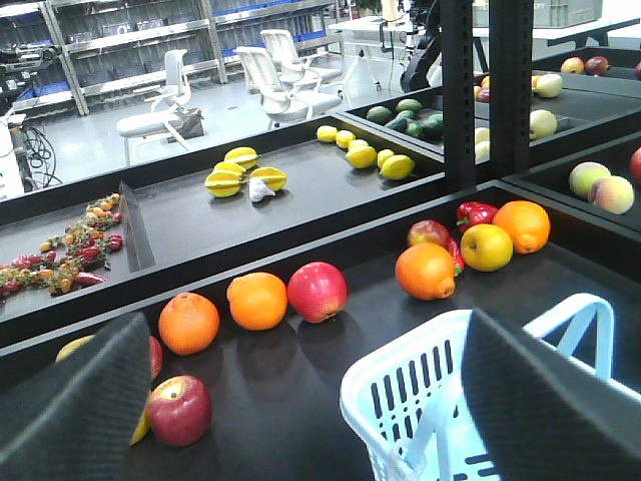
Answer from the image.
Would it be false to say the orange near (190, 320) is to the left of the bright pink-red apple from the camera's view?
no
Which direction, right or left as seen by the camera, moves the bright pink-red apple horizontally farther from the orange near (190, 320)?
right
